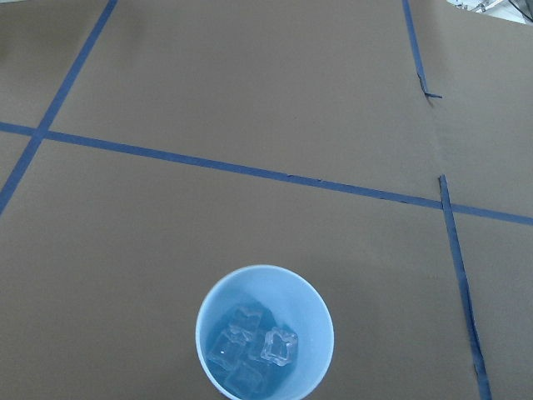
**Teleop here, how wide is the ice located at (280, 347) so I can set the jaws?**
22 millimetres

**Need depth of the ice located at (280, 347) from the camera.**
256 millimetres

